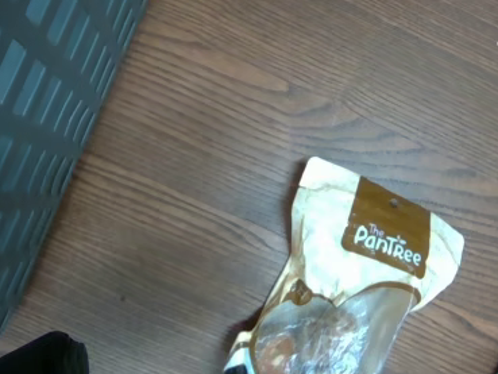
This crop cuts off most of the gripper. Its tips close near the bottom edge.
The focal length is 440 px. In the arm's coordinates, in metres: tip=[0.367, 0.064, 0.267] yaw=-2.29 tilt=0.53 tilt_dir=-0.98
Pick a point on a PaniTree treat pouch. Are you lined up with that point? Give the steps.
PaniTree treat pouch: pixel (377, 250)
Where the gripper would land: (240, 260)
Offset right in the picture ≈ 0.100 m
Offset up in the picture ≈ 0.012 m
Picture right, in the arm's axes = (cos(yaw), sin(yaw)) = (cos(-2.29), sin(-2.29)) = (-0.659, -0.752)
Picture up, in the arm's axes = (-sin(yaw), cos(yaw)) = (0.752, -0.659)
Move = offset right · picture right + offset up · picture up = 0.100 · (-0.659, -0.752) + 0.012 · (0.752, -0.659) = (-0.057, -0.083) m
Target = tip + move = (0.367, 0.064) + (-0.057, -0.083) = (0.310, -0.019) m
Distance to move = √((-0.057)² + (-0.083)²) = 0.101 m
Lined up (within 0.02 m)? 0.101 ≥ 0.02, so no
